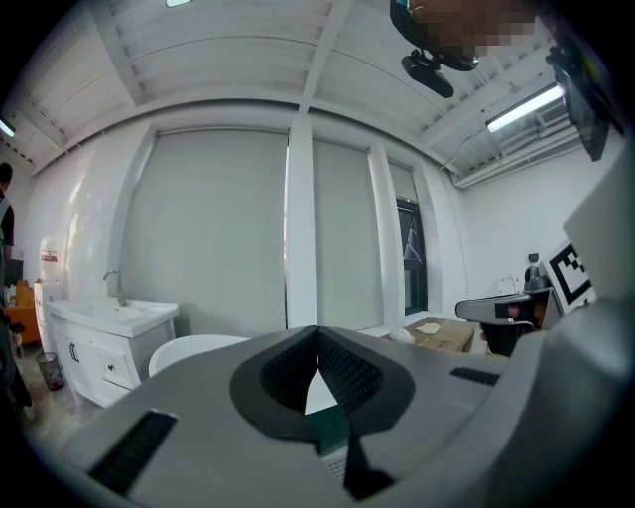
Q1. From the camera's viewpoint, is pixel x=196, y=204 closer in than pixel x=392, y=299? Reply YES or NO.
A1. YES

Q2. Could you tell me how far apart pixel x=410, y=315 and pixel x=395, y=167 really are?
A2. about 6.7 feet

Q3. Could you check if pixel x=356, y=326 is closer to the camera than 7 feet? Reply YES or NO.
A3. YES

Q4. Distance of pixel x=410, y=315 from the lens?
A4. about 5.6 feet

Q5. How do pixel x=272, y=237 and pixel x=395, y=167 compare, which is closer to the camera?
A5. pixel x=272, y=237

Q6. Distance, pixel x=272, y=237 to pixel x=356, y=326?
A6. about 3.8 feet

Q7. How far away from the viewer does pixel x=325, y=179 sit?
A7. about 4.7 feet

